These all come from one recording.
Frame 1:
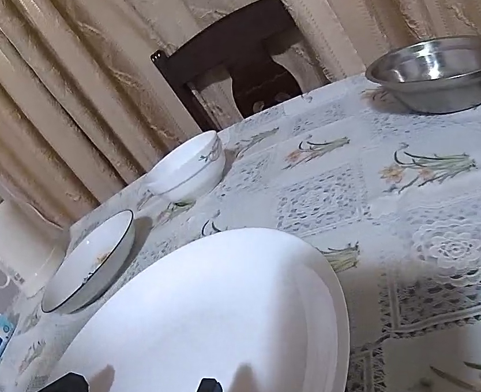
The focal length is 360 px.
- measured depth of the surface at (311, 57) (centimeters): 80.3
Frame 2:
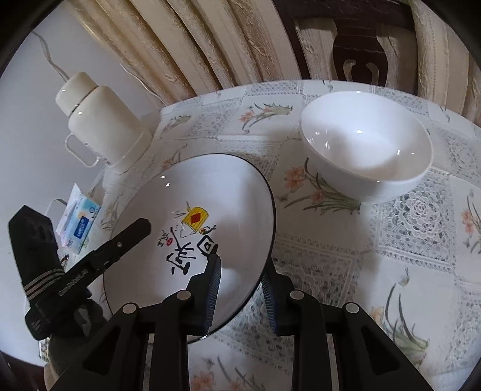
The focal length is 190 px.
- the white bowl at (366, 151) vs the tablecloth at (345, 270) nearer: tablecloth
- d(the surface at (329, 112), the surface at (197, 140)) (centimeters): 19.8
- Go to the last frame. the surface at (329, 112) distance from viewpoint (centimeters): 13.8
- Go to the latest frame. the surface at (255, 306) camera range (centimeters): 12.9
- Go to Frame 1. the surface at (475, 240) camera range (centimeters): 17.3
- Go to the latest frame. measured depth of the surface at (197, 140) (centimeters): 26.8
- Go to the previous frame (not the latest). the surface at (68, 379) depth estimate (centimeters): 16.7
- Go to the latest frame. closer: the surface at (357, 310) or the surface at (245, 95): surface at (357, 310)
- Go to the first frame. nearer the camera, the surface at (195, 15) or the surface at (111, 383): surface at (111, 383)
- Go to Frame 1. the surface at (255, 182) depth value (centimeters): 39.9
